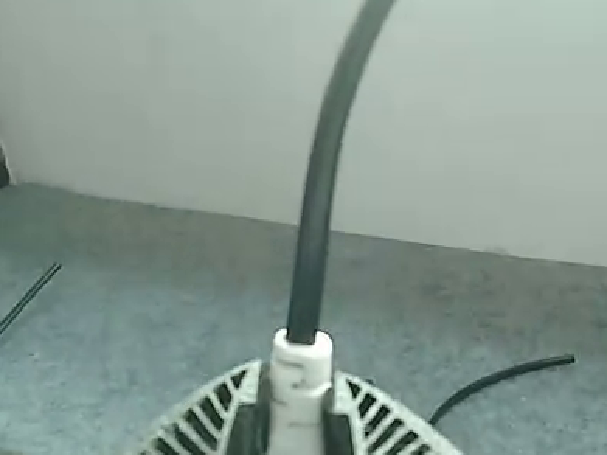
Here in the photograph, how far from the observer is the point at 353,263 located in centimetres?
50.1

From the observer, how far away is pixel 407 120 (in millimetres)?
484

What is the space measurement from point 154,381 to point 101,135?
12.83 inches

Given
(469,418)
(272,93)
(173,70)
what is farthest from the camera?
(173,70)

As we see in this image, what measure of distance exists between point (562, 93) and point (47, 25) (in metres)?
0.449

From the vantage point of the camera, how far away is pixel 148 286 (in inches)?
20.06

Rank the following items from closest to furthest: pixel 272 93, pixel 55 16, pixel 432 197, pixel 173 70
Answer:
pixel 432 197, pixel 272 93, pixel 173 70, pixel 55 16

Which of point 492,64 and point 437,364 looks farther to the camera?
point 492,64

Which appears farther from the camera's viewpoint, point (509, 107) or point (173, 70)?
point (173, 70)

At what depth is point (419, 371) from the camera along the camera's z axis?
0.376 metres

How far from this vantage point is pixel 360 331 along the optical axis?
41.9cm

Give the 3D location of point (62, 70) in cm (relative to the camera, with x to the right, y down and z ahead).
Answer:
(-21.7, -14.1, 65.1)

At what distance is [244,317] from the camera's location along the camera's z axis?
0.452m

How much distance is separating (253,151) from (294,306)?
0.468 m

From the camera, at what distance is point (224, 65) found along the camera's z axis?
0.551 m

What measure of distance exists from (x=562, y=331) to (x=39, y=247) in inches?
16.68

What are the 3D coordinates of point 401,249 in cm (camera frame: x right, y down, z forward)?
(7.2, 1.6, 50.9)

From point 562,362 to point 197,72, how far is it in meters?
0.358

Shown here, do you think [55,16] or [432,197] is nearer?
[432,197]

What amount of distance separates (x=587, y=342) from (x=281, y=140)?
0.276 metres

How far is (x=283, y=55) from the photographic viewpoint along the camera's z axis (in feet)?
1.698

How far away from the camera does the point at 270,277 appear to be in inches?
19.57

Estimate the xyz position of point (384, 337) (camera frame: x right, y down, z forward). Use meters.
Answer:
(0.048, 0.065, 0.410)
